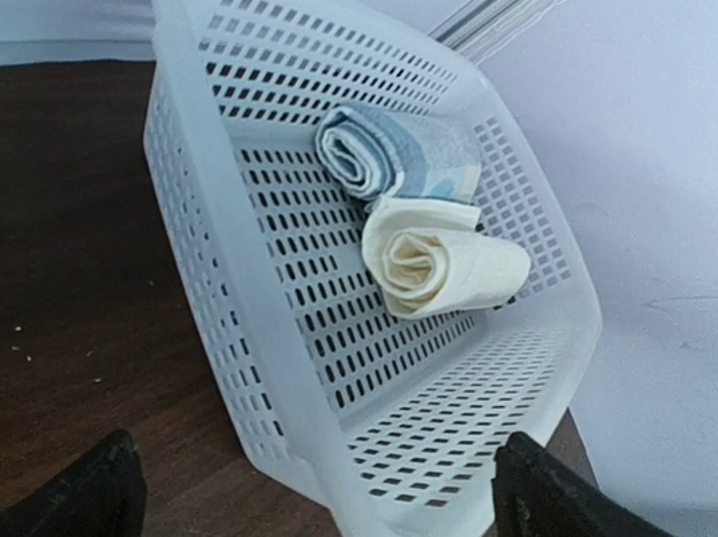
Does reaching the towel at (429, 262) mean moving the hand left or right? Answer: My answer: right.
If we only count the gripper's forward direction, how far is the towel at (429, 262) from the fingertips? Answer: 180 mm in the pointing direction.
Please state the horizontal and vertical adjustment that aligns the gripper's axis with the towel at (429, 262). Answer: It's 69 mm to the right and 45 mm down.
